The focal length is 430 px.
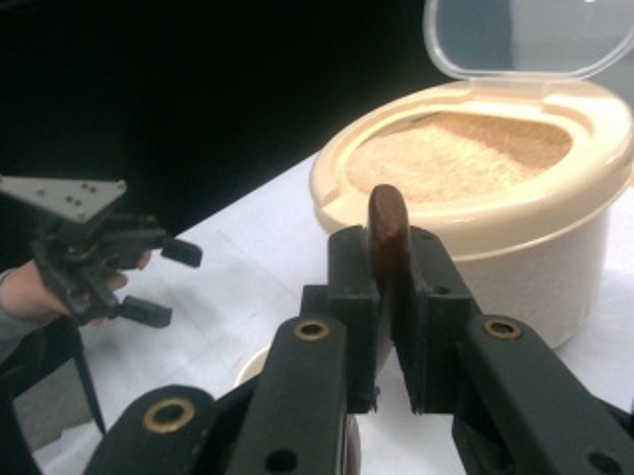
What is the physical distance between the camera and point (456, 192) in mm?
246

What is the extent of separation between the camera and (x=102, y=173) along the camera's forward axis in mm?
1159

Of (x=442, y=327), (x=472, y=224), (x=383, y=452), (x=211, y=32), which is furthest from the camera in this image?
(x=211, y=32)

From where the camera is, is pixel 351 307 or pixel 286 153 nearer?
pixel 351 307

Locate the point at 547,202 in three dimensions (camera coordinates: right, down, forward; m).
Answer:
(0.110, -0.016, 0.198)

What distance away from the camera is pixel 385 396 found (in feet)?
1.025

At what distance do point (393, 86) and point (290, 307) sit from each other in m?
1.335

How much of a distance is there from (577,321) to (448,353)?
0.800 ft

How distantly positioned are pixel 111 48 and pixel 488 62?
103.4cm

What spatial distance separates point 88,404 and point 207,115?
986 millimetres

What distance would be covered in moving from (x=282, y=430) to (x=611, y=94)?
0.290 m

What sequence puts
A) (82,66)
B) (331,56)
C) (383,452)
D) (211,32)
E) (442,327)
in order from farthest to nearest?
1. (331,56)
2. (211,32)
3. (82,66)
4. (383,452)
5. (442,327)

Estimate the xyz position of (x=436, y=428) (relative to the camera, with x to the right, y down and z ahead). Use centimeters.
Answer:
(7.9, 12.6, 28.0)

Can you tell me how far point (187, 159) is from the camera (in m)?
1.274

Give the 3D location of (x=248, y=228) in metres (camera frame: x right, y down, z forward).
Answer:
(-0.089, -0.012, 0.574)

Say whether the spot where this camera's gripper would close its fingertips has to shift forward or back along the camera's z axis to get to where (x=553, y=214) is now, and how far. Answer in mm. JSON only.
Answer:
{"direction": "forward", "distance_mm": 87}

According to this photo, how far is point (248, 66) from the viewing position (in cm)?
128.0

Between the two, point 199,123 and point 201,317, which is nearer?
point 201,317

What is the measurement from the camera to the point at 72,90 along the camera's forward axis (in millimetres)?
1052

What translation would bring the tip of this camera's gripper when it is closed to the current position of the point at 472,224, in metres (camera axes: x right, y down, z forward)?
(0.059, -0.013, 0.091)

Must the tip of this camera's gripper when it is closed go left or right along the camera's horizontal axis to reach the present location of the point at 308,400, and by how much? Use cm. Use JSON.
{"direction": "left", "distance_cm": 1.7}

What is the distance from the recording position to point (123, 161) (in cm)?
117.8

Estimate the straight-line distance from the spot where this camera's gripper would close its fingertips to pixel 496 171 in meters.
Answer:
0.193

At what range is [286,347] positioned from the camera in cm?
6.7

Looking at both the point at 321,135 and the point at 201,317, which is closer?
the point at 201,317

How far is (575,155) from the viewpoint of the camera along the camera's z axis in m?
0.219

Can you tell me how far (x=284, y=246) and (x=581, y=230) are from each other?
34.4 centimetres
